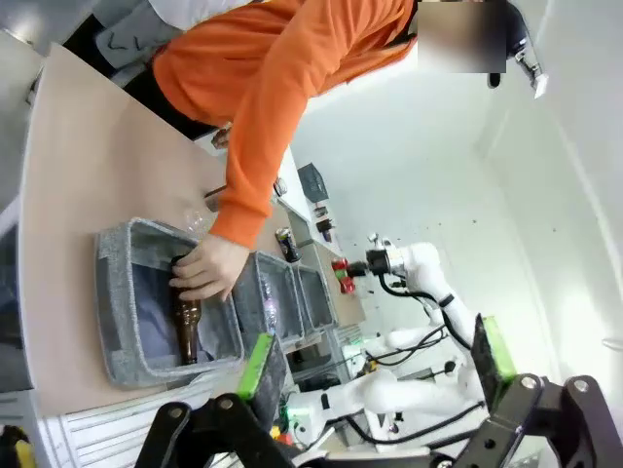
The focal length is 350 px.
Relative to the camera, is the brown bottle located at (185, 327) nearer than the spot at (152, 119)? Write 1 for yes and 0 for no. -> 1
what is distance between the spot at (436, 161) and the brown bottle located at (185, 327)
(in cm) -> 351.0 cm
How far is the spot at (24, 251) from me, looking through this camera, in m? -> 0.334 m
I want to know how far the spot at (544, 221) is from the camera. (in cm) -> 273.6 cm
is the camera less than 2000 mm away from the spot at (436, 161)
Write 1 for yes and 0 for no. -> 0
